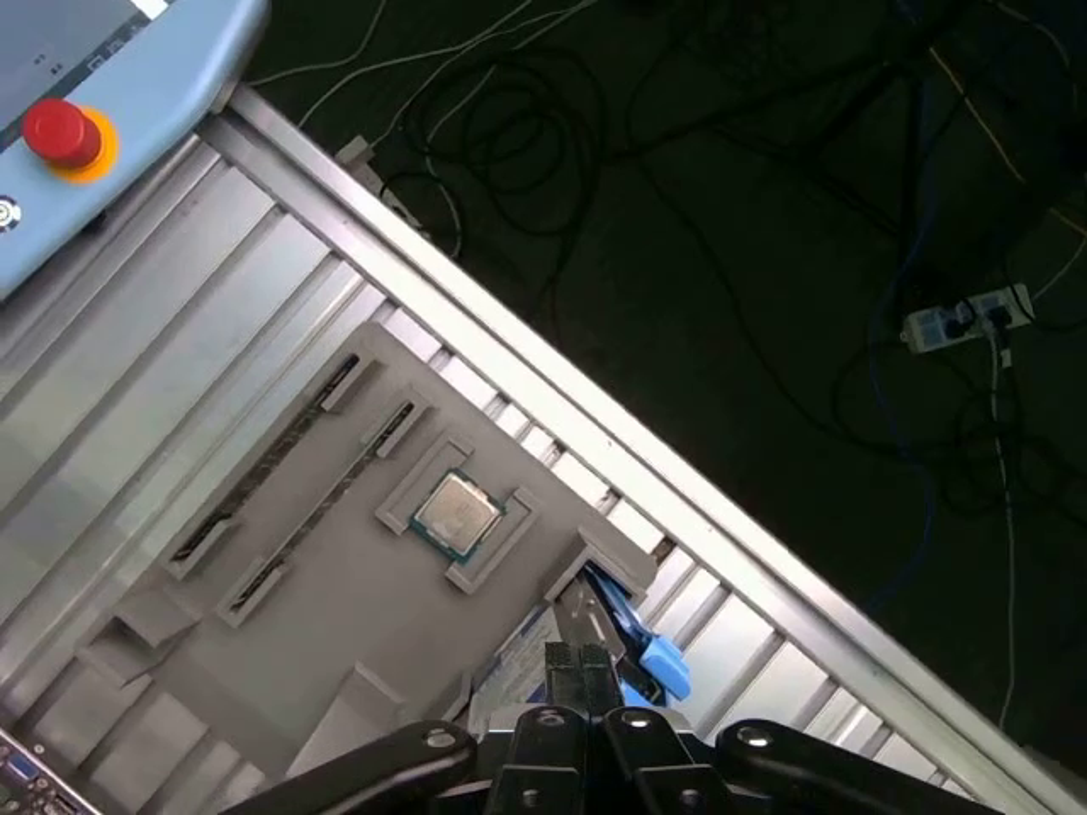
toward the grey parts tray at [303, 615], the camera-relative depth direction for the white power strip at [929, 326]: closer
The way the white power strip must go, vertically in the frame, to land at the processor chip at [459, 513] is down.
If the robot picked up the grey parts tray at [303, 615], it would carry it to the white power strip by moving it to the right in the frame.
